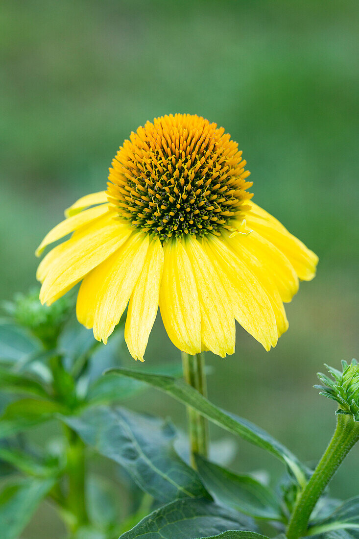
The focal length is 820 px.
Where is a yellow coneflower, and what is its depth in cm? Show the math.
Pixel: (177, 246)
Endpoints: (64, 220), (312, 276)
Apparent span = sqrt((312 - 64)^2 + (276 - 220)^2) = 254 px
Real span ≈ 7.0 cm
Depth = focal length * real span / apparent span = 820 * 7.0 / 254 = 22.6 cm
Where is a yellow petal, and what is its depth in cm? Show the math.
Pixel: (144, 302)
Endpoints: (133, 356), (156, 238)
Apparent span = sqrt((156 - 133)^2 + (356 - 238)^2) = 120 px
Real span ≈ 3.1 cm
Depth = focal length * real span / apparent span = 820 * 3.1 / 120 = 21.2 cm
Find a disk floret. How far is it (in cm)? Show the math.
Pixel: (179, 178)
Endpoints: (109, 177), (251, 183)
Apparent span = sqrt((251 - 109)^2 + (183 - 177)^2) = 142 px
Real span ≈ 4.0 cm
Depth = focal length * real span / apparent span = 820 * 4.0 / 142 = 23.1 cm
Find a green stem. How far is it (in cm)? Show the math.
Pixel: (74, 453)
Endpoints: (60, 355), (77, 528)
Apparent span = sqrt((77 - 60)^2 + (528 - 355)^2) = 174 px
Real span ≈ 5.9 cm
Depth = focal length * real span / apparent span = 820 * 5.9 / 174 = 27.8 cm
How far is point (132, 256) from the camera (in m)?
0.225
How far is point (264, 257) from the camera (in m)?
0.228
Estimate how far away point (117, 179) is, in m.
0.240
